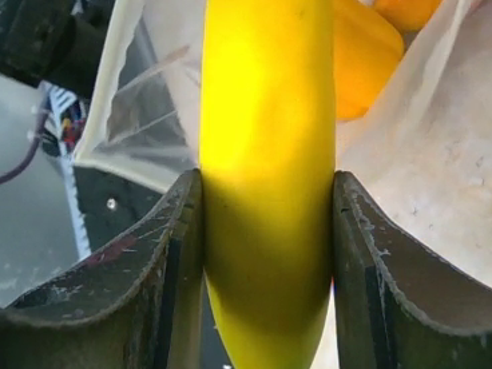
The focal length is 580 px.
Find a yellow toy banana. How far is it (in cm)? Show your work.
Pixel: (268, 114)
Opposite edges: (200, 164), (333, 170)
Apparent span = sqrt((333 - 200)^2 + (170 - 164)^2) = 133 px
Real span ≈ 3.2 cm
Depth = focal length * real span / apparent span = 580 * 3.2 / 133 = 14.0 cm
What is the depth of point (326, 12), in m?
0.154
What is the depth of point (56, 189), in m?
0.530
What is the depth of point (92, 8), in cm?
57.8
